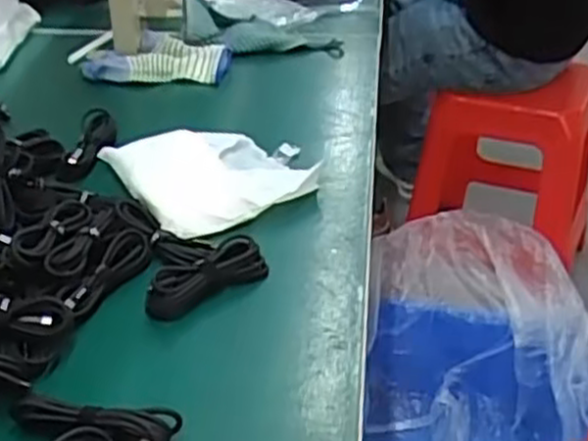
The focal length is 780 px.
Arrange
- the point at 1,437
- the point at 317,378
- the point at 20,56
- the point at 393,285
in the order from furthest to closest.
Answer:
the point at 393,285
the point at 20,56
the point at 317,378
the point at 1,437

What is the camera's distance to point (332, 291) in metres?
0.655

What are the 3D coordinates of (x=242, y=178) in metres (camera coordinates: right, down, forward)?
(-0.052, -0.041, 0.785)

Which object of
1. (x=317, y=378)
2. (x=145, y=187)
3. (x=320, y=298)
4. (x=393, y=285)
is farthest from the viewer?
(x=393, y=285)

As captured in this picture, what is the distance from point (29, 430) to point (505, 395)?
3.925 feet

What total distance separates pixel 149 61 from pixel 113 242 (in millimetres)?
417

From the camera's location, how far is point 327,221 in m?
0.759

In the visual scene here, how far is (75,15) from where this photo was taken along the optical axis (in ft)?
3.510

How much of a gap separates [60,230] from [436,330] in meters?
1.009

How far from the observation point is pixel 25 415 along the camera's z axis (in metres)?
0.494

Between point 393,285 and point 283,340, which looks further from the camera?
point 393,285

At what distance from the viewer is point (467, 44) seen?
1768 mm

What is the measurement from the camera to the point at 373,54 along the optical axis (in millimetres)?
1143

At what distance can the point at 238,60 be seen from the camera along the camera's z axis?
1.079 m

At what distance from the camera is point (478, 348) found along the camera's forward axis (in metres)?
1.531

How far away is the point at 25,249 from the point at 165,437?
0.704 feet

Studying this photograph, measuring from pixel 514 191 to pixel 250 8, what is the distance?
1288 mm

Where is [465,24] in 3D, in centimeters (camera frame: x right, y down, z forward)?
(35.9, -41.1, 173.8)

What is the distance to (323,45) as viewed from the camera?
1.141 meters

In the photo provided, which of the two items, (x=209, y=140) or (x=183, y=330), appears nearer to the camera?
(x=183, y=330)

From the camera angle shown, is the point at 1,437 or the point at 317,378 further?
the point at 317,378

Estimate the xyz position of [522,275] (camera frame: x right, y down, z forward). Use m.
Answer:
(0.433, 0.107, 1.529)

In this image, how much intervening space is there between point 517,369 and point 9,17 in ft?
3.536
